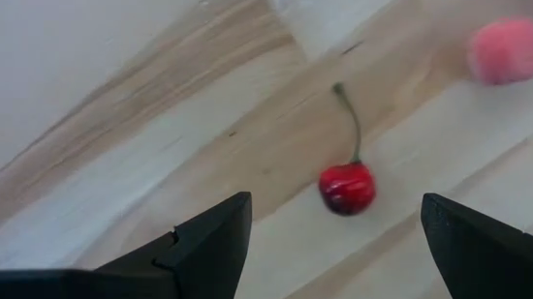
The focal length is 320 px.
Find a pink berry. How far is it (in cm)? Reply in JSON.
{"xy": [506, 44], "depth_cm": 11.4}
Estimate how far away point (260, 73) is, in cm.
12.5
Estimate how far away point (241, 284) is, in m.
0.16
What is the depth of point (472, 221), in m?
0.08
